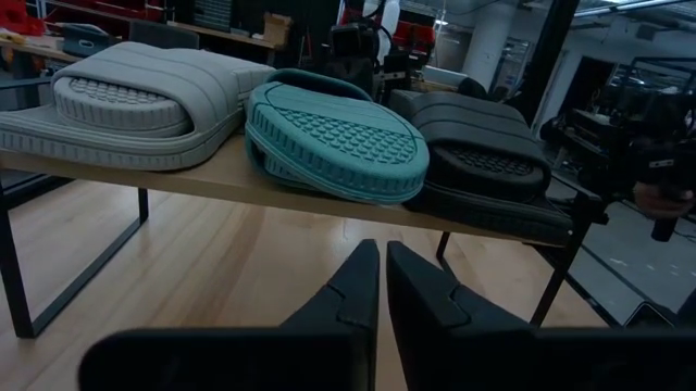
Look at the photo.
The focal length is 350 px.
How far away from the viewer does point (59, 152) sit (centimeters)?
18.9 cm

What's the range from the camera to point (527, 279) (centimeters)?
51.3 cm

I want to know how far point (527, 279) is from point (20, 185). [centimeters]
69.3 cm

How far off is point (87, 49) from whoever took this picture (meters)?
2.069 m

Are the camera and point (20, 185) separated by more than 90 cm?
no

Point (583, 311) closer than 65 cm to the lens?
yes

